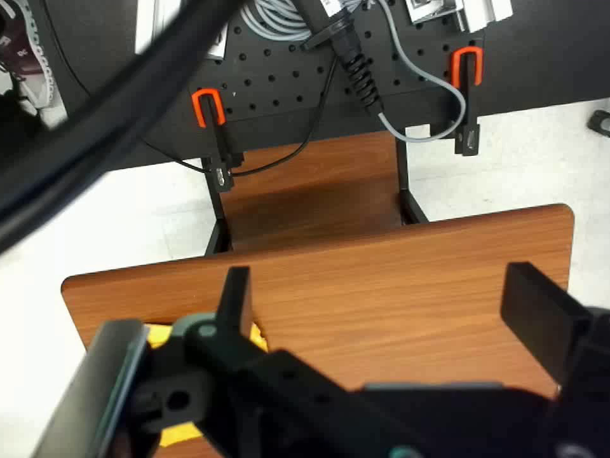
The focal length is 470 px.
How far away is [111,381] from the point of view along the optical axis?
0.10 m

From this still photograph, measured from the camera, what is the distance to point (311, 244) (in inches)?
21.01

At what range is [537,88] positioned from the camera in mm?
514

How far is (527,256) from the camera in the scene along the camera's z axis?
531 millimetres

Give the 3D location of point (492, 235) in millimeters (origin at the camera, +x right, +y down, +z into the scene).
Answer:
(209, 7, 522)

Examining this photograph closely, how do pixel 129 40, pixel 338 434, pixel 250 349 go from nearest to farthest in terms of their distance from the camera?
pixel 338 434
pixel 250 349
pixel 129 40

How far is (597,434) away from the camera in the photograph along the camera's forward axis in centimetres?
7.3

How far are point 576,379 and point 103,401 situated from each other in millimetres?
92

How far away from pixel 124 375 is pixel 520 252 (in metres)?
0.51

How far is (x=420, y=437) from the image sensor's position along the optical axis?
7.4 centimetres

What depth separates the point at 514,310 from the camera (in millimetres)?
158

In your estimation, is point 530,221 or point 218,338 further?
point 530,221

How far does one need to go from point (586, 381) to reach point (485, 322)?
0.51 m

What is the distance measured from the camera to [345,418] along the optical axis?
79 millimetres

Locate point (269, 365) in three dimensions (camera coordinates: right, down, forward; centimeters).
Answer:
(-0.7, 2.8, 9.5)

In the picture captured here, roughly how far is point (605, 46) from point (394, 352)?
41.5 centimetres

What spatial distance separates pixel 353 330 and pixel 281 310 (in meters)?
0.09

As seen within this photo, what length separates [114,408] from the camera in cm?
8.9

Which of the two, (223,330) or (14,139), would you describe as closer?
(223,330)

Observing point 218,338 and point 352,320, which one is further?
point 352,320

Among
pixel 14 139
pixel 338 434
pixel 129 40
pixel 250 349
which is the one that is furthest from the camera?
pixel 14 139

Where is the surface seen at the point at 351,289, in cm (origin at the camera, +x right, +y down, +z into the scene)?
(5.5, 7.1, 54.7)

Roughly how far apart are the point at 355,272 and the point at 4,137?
94.5 centimetres
